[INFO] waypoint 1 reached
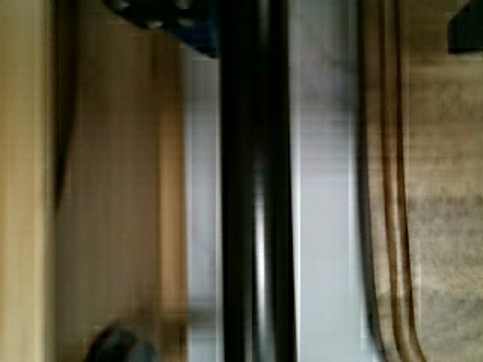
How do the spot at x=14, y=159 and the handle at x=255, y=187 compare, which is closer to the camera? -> It looks like the spot at x=14, y=159 is nearer.
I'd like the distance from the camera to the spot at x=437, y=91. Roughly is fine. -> I'd say 0.20 m.
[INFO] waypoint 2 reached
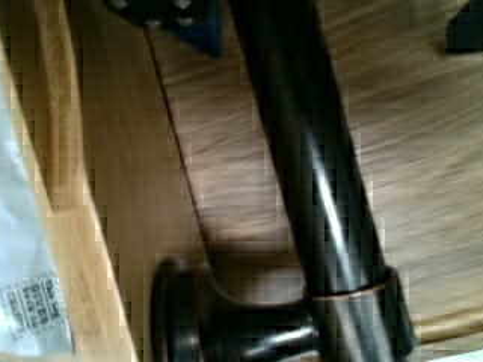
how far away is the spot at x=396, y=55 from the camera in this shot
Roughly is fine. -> It's roughly 0.18 m from the lens.
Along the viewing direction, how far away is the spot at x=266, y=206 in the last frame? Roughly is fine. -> 0.19 m, roughly.
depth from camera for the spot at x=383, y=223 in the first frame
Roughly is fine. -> The spot at x=383, y=223 in the first frame sits about 0.20 m away.
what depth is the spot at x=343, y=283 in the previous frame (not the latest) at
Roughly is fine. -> 0.22 m, roughly.
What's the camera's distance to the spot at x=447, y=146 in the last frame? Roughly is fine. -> 0.18 m.
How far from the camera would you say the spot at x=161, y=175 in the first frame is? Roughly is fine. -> 0.20 m.
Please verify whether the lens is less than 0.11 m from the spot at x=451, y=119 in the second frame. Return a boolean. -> false
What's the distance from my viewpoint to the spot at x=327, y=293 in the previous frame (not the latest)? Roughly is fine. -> Close to 0.22 m.
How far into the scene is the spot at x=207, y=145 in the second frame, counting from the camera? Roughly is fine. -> It's about 0.19 m away.
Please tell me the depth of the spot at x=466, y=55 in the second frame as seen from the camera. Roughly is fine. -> Looks like 0.18 m.
